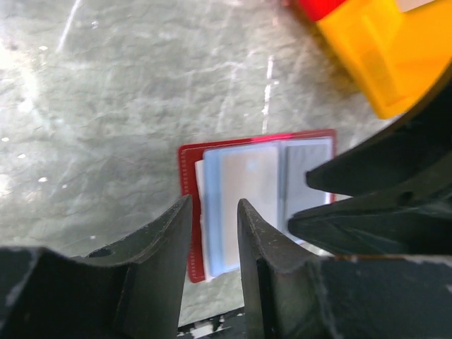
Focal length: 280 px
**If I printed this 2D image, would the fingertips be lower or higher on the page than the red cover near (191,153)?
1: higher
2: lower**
2

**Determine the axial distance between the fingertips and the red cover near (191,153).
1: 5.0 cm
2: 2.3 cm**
1

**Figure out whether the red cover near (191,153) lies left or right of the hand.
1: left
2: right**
1

